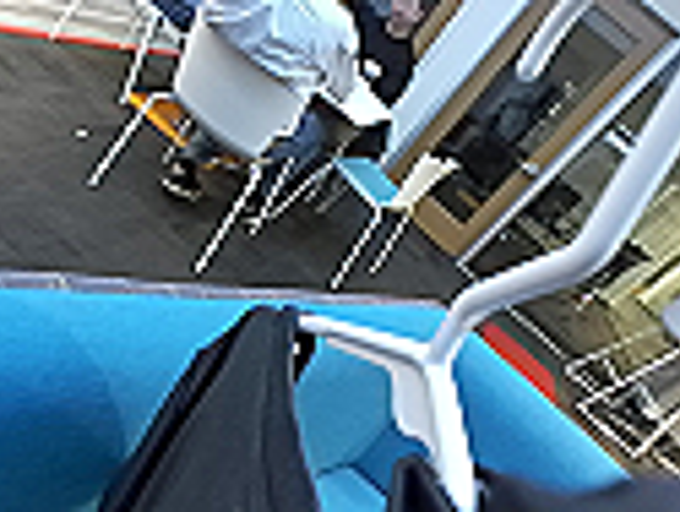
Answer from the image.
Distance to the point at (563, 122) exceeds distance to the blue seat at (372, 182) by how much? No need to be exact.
1.0 metres
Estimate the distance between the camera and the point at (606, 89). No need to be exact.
3.3 metres
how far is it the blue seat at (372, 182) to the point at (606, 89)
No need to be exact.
2.0 metres
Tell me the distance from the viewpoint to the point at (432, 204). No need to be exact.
3.8 metres
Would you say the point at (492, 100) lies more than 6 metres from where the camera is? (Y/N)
N
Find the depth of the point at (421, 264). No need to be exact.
3.3 metres
